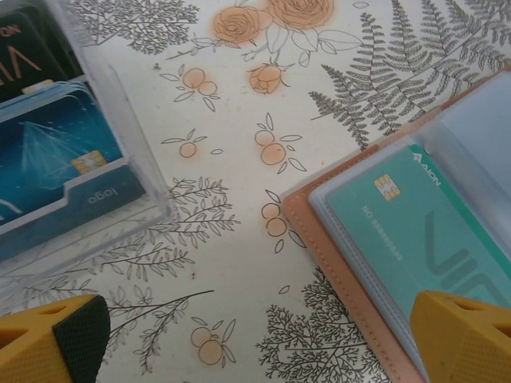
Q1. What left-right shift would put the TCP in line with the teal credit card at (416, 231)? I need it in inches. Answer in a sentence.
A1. The off-center distance of the teal credit card at (416, 231) from the gripper centerline is 2.8 in right.

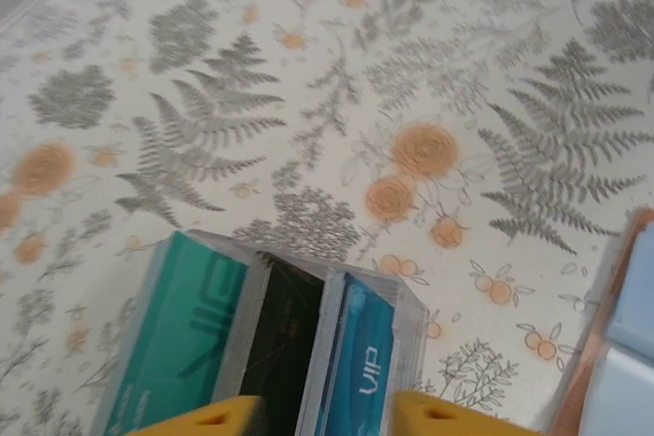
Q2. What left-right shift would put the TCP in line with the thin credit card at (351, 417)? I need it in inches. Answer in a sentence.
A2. The off-center distance of the thin credit card at (351, 417) from the gripper centerline is 0.5 in right.

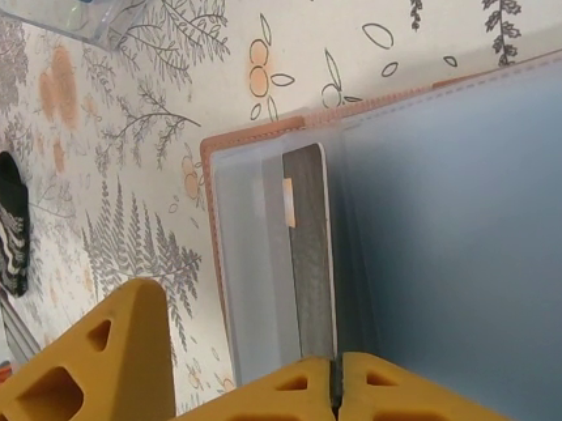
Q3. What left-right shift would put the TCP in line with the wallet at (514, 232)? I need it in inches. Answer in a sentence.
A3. The off-center distance of the wallet at (514, 232) from the gripper centerline is 1.2 in right.

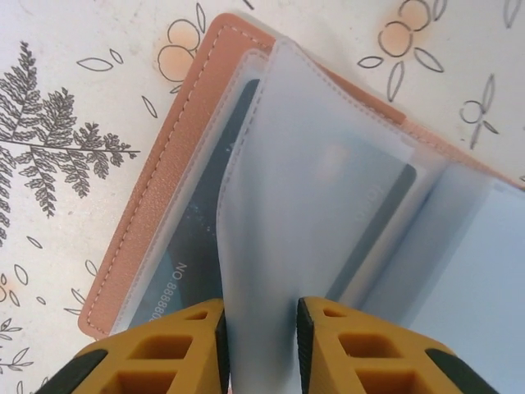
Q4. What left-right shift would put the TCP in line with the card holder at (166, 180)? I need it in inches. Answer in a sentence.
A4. The off-center distance of the card holder at (166, 180) from the gripper centerline is 1.1 in left.

